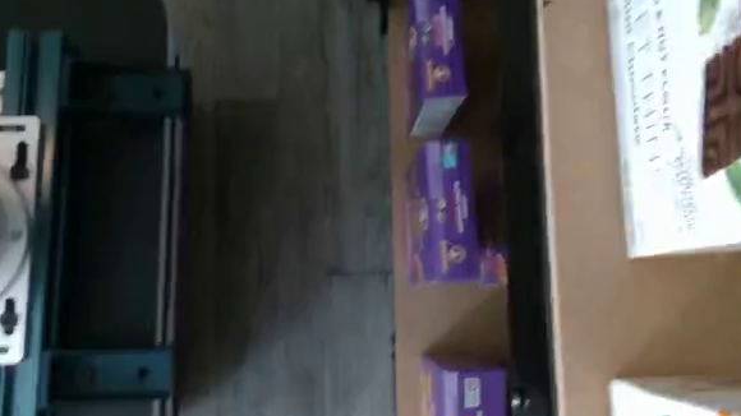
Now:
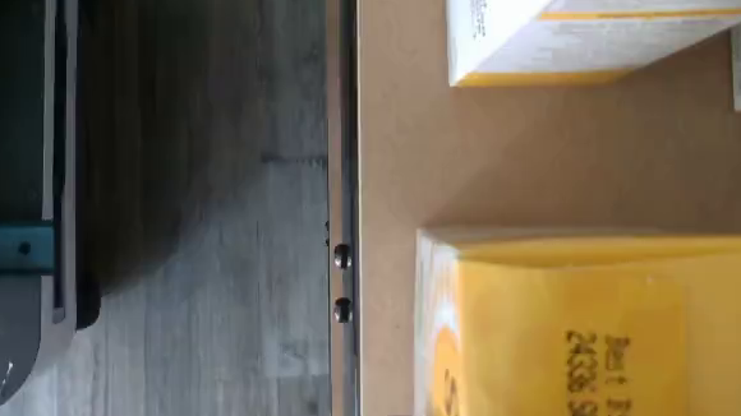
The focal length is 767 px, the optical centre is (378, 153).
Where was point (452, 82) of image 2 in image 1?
[634, 255]
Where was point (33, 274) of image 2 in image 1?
[146, 399]
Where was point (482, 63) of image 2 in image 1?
[688, 249]
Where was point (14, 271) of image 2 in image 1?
[134, 392]
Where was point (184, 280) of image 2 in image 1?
[253, 394]
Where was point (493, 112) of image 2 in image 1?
[667, 280]
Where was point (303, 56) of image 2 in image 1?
[366, 175]
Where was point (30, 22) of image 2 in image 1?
[149, 158]
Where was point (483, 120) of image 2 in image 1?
[659, 286]
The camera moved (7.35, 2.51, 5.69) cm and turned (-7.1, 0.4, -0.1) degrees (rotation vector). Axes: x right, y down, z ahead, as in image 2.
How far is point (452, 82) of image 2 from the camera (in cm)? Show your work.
In image 1: (634, 255)
Lens distortion: small
With the camera's turn undone = (634, 255) rotated by (7.1, -0.4, 0.1) degrees = (626, 160)
Disparity in x = 626 − 452 = 174 px
Pixels from centre = 626 − 378 = 248 px
Depth = (focal length × move right − pixels from centre × move ahead) / disparity = (767 × 7.35 − 248 × 5.69) / 174 = (5637.45 − 1411.12) / 174 = 4226.33 / 174 = 24.3 cm
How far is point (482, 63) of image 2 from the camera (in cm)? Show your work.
In image 1: (688, 249)
Lens distortion: small
With the camera's turn undone = (688, 249) rotated by (7.1, -0.4, 0.1) degrees = (679, 154)
Disparity in x = 679 − 482 = 197 px
Pixels from centre = 679 − 378 = 301 px
Depth = (focal length × move right − pixels from centre × move ahead) / disparity = (767 × 7.35 − 301 × 5.69) / 197 = (5637.45 − 1712.69) / 197 = 3924.76 / 197 = 19.9 cm
